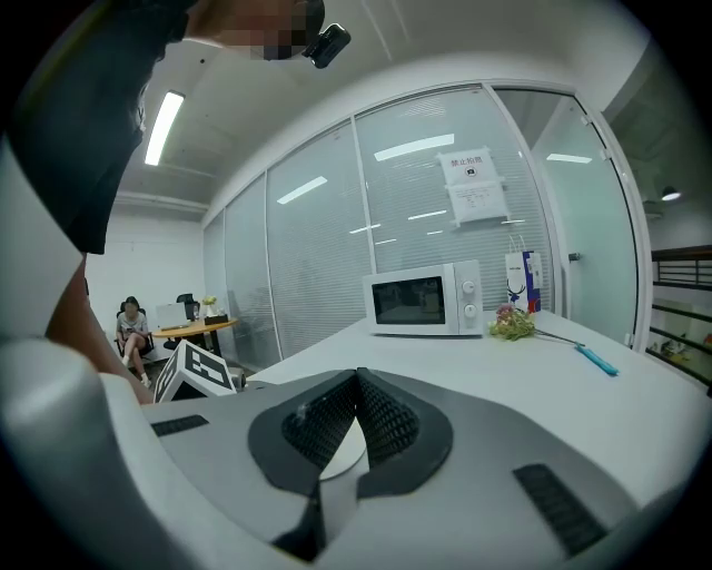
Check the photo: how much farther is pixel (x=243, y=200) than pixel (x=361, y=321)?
Estimated 30.4 inches.
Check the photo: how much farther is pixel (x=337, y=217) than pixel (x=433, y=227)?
Estimated 10.9 inches.
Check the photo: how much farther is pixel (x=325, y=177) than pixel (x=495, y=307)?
Estimated 16.7 inches.
